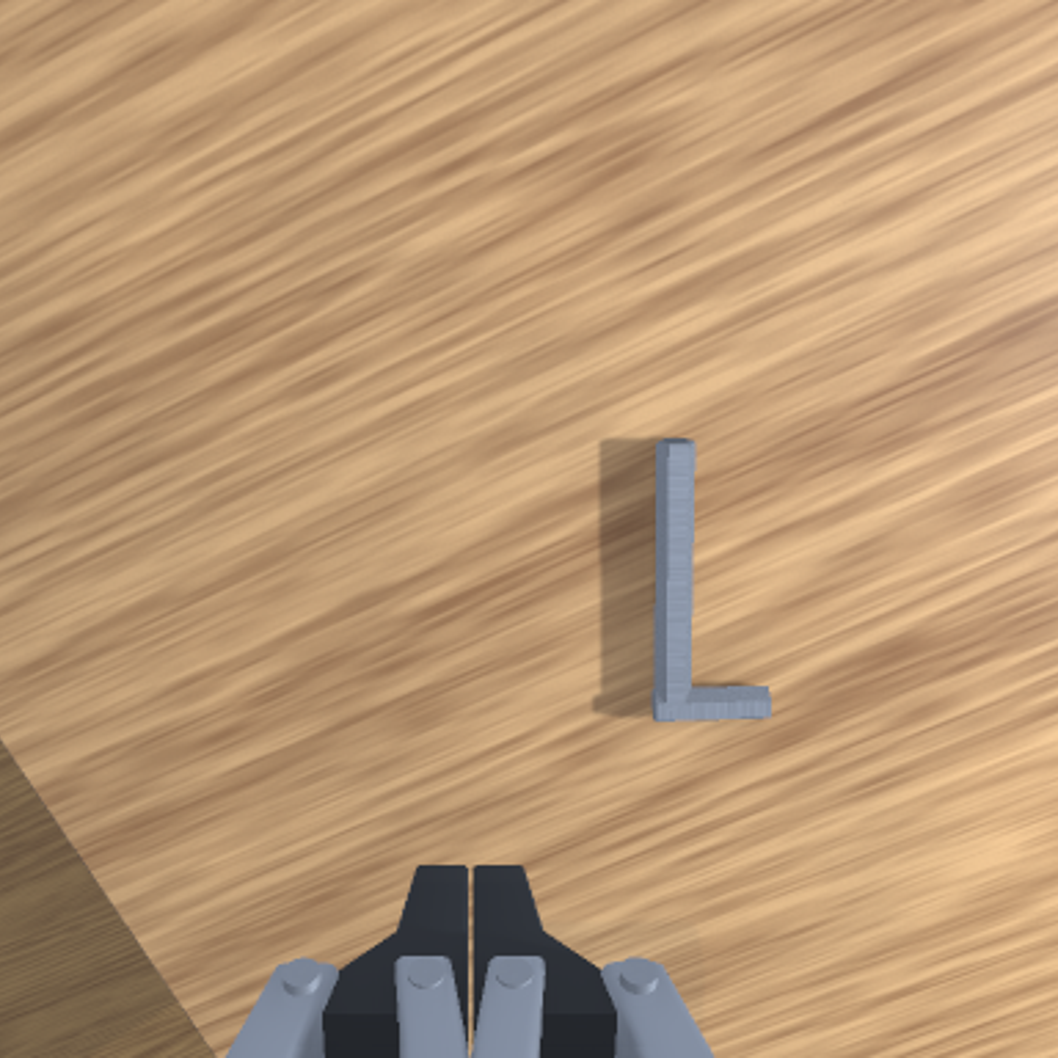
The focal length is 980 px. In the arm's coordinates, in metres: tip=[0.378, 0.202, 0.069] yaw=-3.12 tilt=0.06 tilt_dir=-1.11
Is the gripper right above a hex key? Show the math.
Hex key: at (679, 602)
Where the gripper would land: (481, 623)
Offset right in the image ≈ 0.050 m
Offset up in the image ≈ 0.010 m
Image right, in the arm's axes = (cos(yaw), sin(yaw)) = (cos(-3.12), sin(-3.12)) = (-1.000, -0.022)
Image up, in the arm's axes = (-sin(yaw), cos(yaw)) = (0.022, -1.000)
Move = offset right × image right + offset up × image up = 0.050 × (-1.000, -0.022) + 0.010 × (0.022, -1.000) = (-0.050, -0.011) m
Goal = tip + move = (0.378, 0.202) + (-0.050, -0.011) = (0.328, 0.191) m
Length of the move = √((-0.050)² + (-0.011)²) = 0.051 m
Lined up (within 0.02 m)? 0.051 ≥ 0.02, so no
